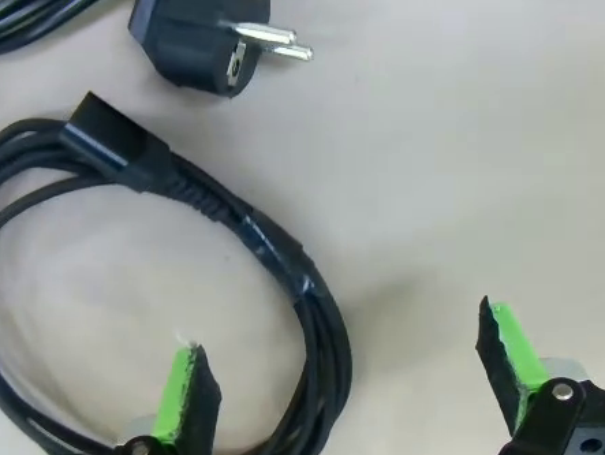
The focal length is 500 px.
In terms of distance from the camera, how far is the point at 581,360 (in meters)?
0.206

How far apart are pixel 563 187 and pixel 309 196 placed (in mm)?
100

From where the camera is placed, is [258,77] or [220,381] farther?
[220,381]

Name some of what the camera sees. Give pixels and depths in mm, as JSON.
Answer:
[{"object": "black plug", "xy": [205, 28], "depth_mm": 123}]

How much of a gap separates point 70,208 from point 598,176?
8.09 inches

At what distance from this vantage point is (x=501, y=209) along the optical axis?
177mm

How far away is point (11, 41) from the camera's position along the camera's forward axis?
0.447ft

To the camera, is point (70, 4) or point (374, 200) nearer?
point (70, 4)

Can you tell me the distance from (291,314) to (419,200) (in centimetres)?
6.5

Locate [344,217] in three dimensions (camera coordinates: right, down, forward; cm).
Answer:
(1.5, -0.3, 17.5)

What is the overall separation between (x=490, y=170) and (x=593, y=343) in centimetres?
10.8

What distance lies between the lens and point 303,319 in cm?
17.4

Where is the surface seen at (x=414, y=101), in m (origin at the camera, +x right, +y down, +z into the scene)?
(0.038, -0.043, 0.163)

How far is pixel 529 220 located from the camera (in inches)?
7.07

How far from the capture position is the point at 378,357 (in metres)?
0.196

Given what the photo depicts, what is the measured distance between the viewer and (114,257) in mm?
175

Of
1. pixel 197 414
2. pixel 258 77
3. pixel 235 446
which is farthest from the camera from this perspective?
pixel 235 446

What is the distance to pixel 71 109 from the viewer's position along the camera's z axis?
0.515ft
